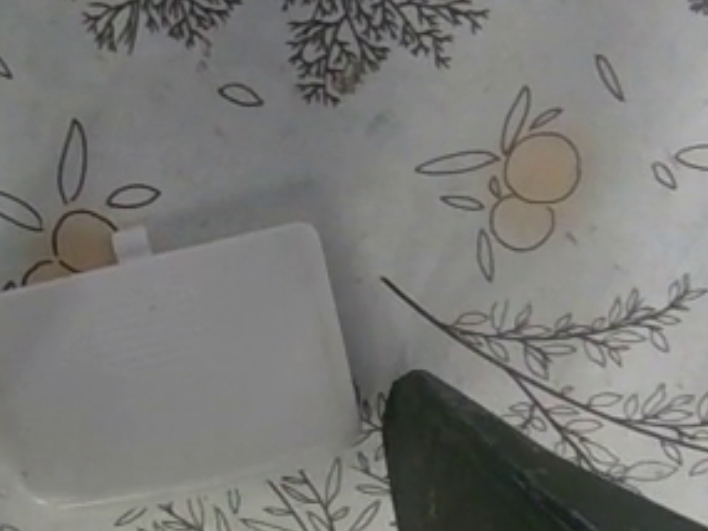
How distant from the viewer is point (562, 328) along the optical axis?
6.13 inches

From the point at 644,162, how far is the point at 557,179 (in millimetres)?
11

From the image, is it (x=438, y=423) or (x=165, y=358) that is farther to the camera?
(x=165, y=358)

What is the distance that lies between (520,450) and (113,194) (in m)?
0.061

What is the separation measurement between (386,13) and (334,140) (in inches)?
0.68

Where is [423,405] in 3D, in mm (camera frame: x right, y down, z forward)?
(8, 17, 131)

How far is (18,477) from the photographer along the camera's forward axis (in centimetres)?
15.1

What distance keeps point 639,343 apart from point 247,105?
6.5 cm

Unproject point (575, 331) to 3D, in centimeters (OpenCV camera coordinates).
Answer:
(3.0, 0.9, 15.6)

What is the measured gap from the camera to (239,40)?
0.135 metres

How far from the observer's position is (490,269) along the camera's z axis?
0.495 feet

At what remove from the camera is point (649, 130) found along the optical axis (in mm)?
148

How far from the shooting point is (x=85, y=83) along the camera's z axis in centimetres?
13.4

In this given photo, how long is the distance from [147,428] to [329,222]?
39 millimetres

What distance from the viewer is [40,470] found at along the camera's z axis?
0.151m

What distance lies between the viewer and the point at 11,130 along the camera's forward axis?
0.440 ft

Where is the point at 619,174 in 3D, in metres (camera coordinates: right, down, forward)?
(0.034, -0.012, 0.149)

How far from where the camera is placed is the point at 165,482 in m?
0.154

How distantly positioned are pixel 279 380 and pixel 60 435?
0.106 feet

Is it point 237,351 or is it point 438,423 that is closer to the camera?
point 438,423

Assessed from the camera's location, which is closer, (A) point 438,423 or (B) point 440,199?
(A) point 438,423
